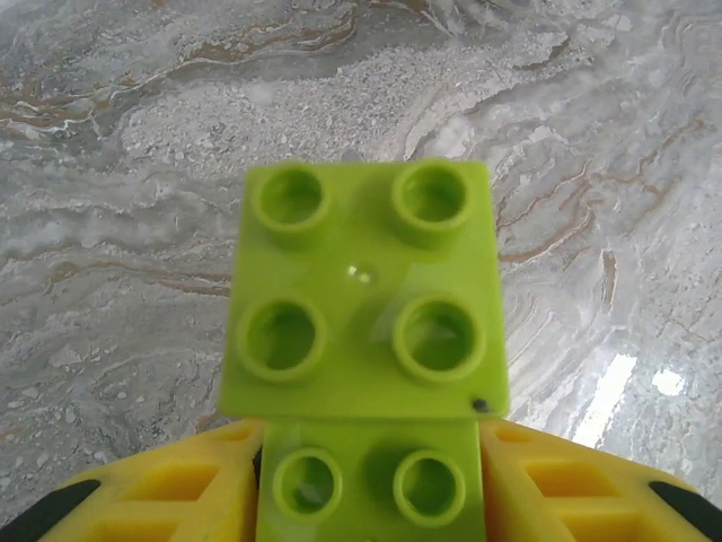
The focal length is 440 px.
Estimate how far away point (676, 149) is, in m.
0.216
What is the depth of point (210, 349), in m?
0.169
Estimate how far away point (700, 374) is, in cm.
18.2
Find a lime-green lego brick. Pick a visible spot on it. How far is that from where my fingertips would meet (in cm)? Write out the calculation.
Where the fingertips would meet: pixel (372, 438), depth ≈ 9.3 cm
Lime-green lego brick: pixel (367, 315), depth ≈ 6.1 cm
Forward = object depth - fingertip depth = 6.1 - 9.3 = -3.2 cm
Right of the fingertips ≈ -0.1 cm
Down from the fingertips ≈ -2.9 cm
Straight-line distance = √(forward² + right² + down²) = √((-3.2)² + (-0.1)² + (-2.9)²) = 4.3 cm
